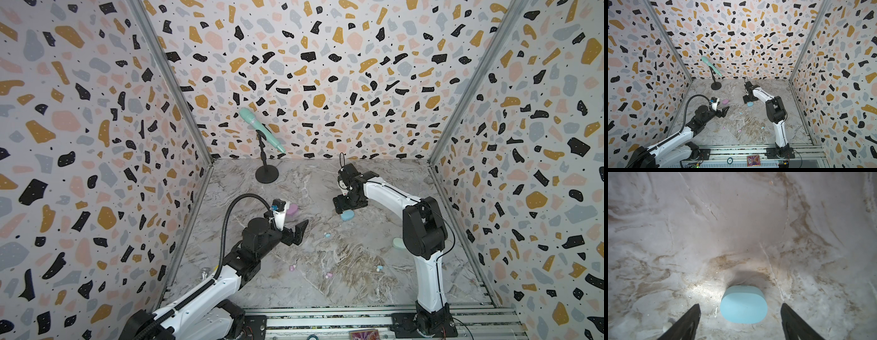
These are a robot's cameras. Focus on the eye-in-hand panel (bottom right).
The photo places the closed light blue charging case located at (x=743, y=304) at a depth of 11.4 cm.
